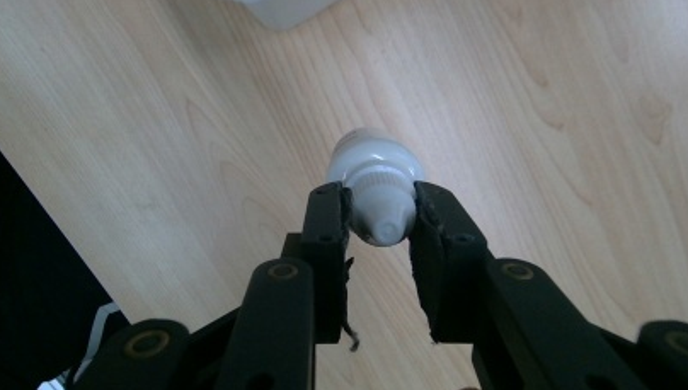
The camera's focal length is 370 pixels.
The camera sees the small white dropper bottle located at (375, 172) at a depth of 11.2 cm.
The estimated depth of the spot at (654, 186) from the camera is 27.4 cm.
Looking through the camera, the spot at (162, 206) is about 26.1 cm away.
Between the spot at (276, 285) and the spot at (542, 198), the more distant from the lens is the spot at (542, 198).
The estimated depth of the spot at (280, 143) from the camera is 25.5 cm.
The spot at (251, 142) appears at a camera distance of 25.4 cm.
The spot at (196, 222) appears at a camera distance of 26.5 cm.
